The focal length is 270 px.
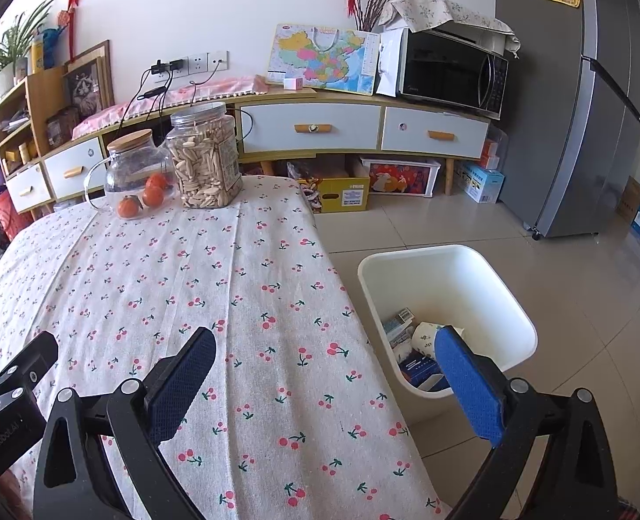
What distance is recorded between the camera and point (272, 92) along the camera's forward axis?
0.76 meters

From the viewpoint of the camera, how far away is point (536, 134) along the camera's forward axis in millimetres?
753

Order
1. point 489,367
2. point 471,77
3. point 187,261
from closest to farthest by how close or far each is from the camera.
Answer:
point 489,367
point 187,261
point 471,77

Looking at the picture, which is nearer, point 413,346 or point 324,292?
point 324,292

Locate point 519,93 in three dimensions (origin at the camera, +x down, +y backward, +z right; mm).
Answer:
(-725, -762, 866)

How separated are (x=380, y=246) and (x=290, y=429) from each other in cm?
72.2

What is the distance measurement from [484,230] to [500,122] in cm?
56.7

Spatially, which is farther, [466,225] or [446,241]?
[466,225]

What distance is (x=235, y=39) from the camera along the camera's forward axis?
0.78m

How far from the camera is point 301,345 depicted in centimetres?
22.9

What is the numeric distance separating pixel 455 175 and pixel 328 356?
4.302 feet

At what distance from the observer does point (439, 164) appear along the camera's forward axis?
39.68 inches

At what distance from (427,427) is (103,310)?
1.849ft

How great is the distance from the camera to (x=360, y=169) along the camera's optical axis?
102.1cm

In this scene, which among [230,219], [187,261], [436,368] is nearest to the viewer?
[187,261]

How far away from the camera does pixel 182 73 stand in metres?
0.82

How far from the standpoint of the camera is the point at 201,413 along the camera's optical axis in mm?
170

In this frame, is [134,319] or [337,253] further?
[337,253]

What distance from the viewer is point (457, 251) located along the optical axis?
1.350 ft

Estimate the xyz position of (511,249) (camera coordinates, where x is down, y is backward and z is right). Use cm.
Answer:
(-3.6, -84.2, 72.6)

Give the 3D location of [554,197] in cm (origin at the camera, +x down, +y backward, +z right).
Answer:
(-24.4, -74.9, 92.8)

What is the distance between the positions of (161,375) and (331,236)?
2.664ft

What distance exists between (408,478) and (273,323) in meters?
0.18
